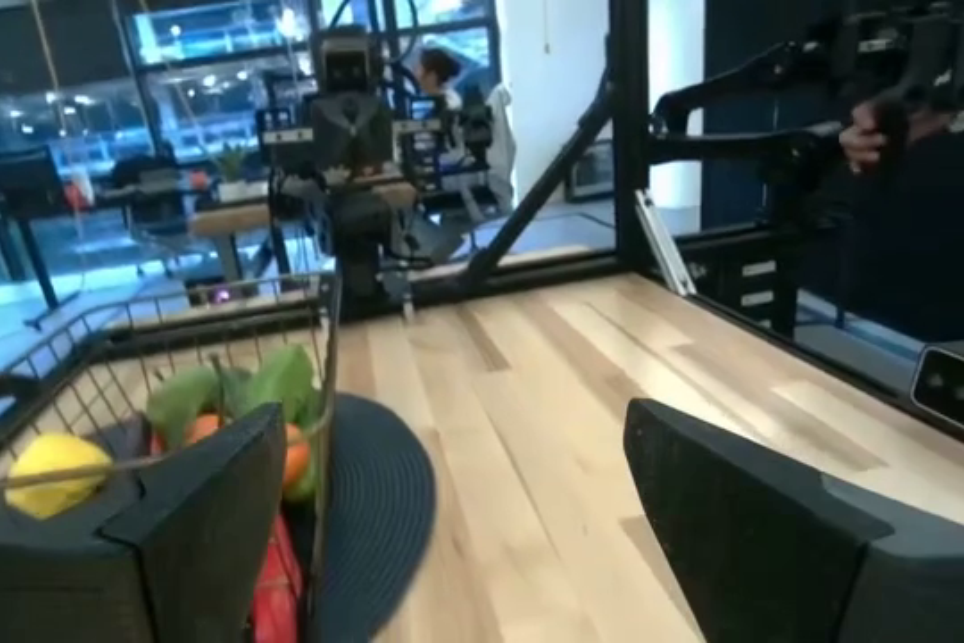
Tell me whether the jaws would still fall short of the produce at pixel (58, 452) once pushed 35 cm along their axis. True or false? false
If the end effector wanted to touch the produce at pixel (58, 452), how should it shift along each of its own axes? You'd move 0.215 m to the left, 0.131 m down and 0.198 m forward.
